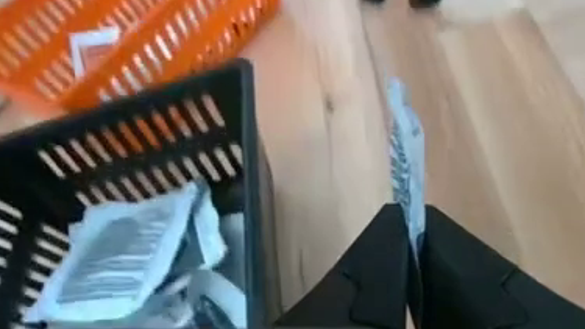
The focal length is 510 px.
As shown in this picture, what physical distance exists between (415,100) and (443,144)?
0.096 ft

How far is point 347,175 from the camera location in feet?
0.691

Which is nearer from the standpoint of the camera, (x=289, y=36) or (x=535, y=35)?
(x=535, y=35)

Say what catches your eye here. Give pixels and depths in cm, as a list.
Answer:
- black basket (97, 267): 20.3 cm

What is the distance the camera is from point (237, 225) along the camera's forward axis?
20.1 centimetres

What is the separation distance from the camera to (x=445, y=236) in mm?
86

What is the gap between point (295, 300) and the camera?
0.186m

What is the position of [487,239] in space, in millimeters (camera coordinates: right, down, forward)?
(68, 26, 171)

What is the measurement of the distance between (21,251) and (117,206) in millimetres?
38

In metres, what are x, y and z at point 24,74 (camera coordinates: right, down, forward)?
(-0.147, -0.051, 0.300)

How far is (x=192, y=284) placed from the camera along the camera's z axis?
17.9cm

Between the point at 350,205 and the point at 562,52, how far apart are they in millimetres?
116

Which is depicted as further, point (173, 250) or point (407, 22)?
point (407, 22)

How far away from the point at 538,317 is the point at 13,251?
0.200m

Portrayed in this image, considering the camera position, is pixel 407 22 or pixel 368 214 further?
pixel 407 22

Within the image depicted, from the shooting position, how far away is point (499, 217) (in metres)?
0.174

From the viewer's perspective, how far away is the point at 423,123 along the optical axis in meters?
0.211

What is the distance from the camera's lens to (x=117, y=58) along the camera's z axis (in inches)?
8.74
